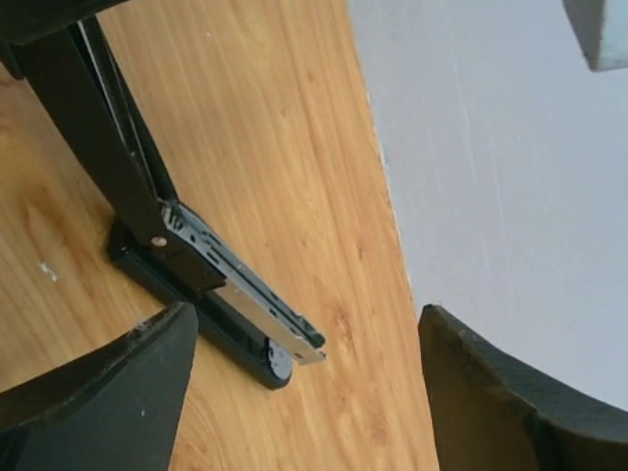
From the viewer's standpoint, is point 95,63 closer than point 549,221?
Yes

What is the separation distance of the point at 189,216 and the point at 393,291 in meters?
0.33

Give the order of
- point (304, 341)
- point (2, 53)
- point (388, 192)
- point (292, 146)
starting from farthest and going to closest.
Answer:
1. point (388, 192)
2. point (292, 146)
3. point (304, 341)
4. point (2, 53)

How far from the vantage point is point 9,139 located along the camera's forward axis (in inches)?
7.91

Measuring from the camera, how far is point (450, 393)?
0.11 metres

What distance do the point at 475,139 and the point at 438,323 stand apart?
0.37 metres

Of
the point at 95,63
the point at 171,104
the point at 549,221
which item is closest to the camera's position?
the point at 95,63

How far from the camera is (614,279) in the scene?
464 millimetres

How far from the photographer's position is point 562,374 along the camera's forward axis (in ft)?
1.74

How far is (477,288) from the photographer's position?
0.53 meters

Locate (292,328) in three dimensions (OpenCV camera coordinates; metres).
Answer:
(-0.012, 0.051, 0.296)

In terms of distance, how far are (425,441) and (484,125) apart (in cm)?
34.2

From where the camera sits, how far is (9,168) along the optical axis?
20.0 centimetres

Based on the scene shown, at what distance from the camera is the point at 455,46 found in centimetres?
44.3

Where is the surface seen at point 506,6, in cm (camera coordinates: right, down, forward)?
(14.8, -17.6, 41.2)

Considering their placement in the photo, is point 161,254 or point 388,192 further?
point 388,192

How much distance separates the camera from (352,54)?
474mm

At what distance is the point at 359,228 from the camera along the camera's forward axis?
0.46 metres

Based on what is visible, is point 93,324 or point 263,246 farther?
point 263,246

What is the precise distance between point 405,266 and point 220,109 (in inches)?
12.02

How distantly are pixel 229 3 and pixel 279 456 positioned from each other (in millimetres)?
279

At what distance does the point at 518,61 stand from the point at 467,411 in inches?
15.40

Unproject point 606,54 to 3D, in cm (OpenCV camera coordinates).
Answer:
(6.6, -4.1, 12.0)
